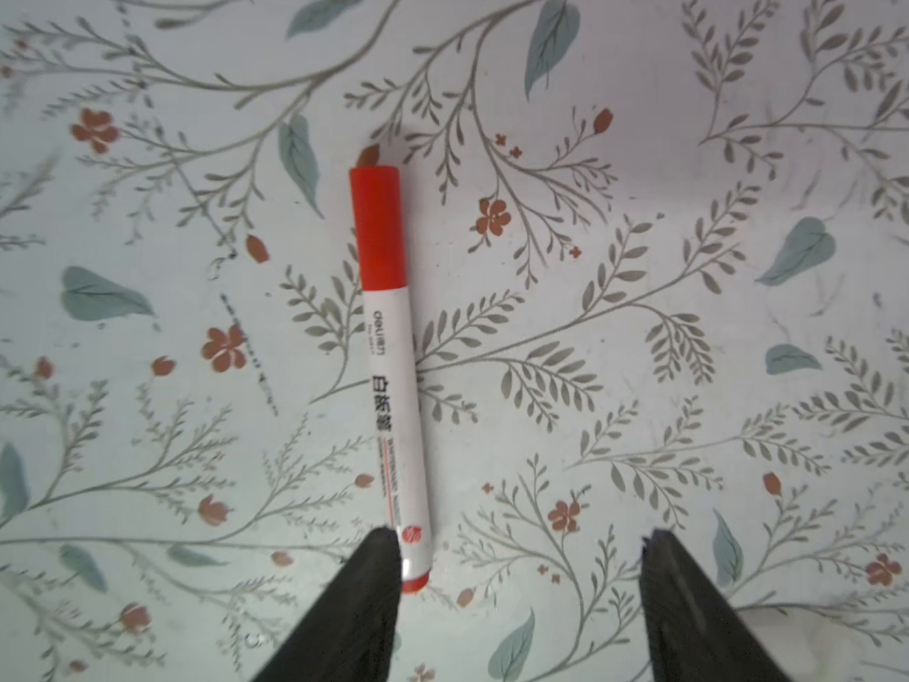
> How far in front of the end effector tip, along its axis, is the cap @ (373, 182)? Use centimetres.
8.7 centimetres
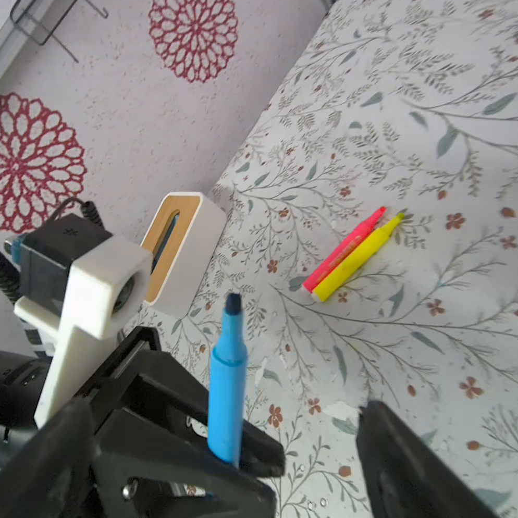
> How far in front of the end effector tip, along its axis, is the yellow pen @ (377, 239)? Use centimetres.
24.9 centimetres
